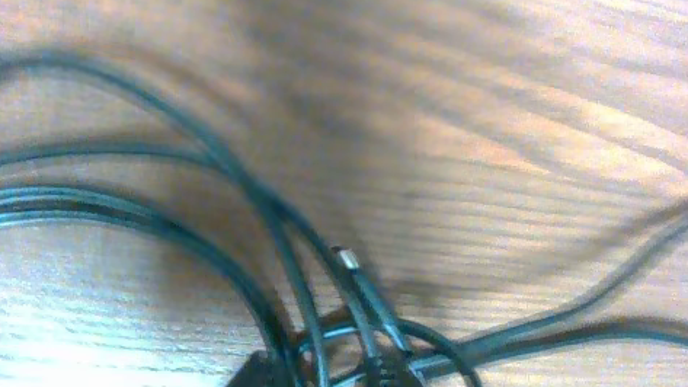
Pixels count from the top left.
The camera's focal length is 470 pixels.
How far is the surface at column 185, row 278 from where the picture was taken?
147 millimetres
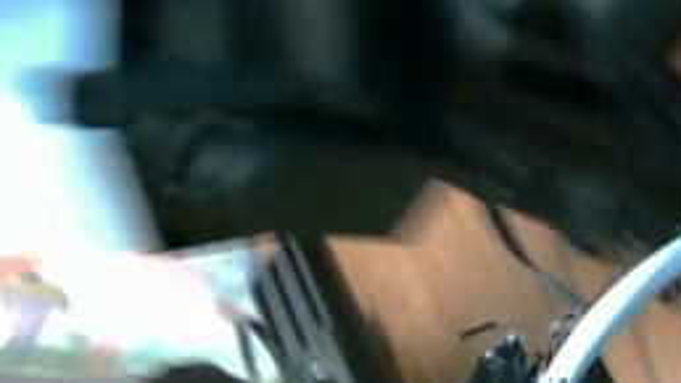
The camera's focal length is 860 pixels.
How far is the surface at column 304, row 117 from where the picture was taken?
187 millimetres
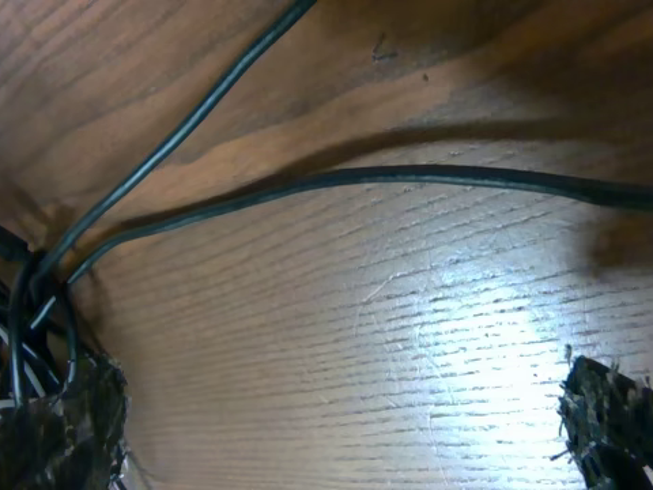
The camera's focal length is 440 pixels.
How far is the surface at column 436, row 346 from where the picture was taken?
139 millimetres
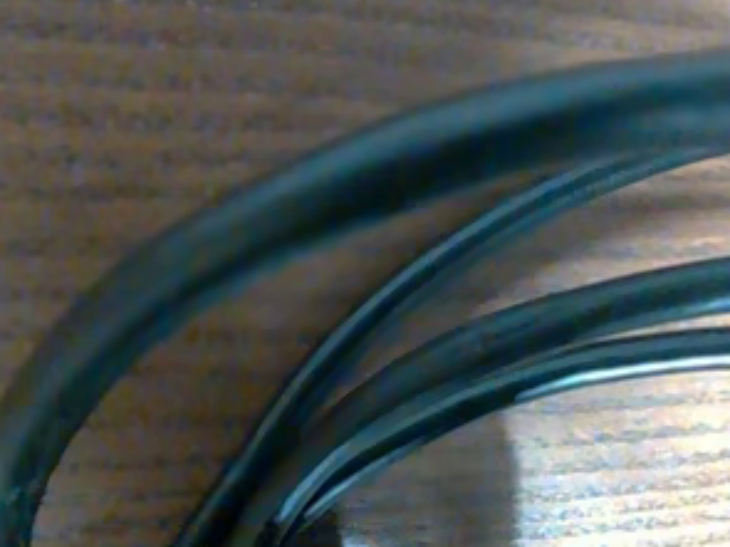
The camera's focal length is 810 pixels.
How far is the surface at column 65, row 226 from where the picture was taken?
80 millimetres
